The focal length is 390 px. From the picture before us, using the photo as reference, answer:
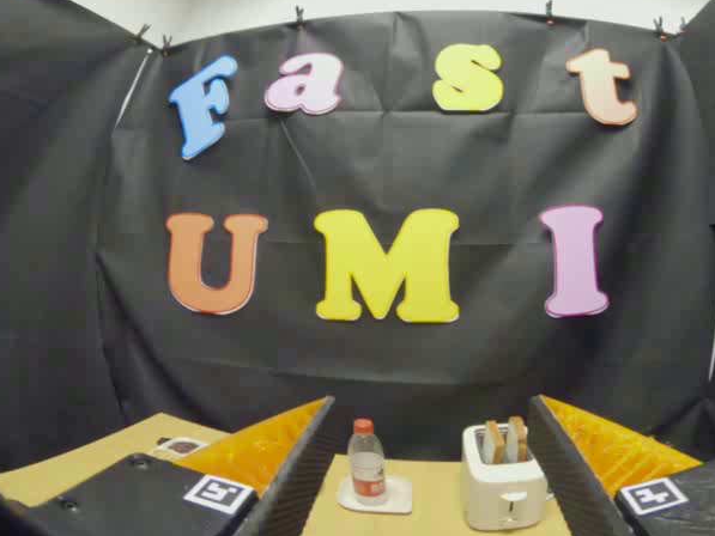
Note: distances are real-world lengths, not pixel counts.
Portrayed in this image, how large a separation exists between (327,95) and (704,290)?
1.168 meters

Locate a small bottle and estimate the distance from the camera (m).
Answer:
(367, 462), 0.557 m

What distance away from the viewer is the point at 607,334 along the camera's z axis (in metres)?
0.757

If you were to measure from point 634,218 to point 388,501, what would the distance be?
897 mm

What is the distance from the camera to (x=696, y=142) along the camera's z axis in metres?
0.651

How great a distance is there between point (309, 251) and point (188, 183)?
0.462 metres

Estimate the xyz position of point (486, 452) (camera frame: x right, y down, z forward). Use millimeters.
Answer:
(183, 344, 521)

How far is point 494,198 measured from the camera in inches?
33.68

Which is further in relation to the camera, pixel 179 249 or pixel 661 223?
pixel 179 249

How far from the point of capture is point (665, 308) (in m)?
0.692

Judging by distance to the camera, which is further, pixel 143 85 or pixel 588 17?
pixel 143 85

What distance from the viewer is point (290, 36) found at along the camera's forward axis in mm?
1038

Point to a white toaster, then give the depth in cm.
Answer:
[503, 493], 42.7 cm

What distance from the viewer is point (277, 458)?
0.335 feet

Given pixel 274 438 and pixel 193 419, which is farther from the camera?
pixel 193 419

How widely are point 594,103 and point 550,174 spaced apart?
279 mm

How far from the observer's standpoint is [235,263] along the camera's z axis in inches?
38.70

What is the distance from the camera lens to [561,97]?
0.814 metres

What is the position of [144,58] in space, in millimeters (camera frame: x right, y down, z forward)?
(-882, -848, 1078)
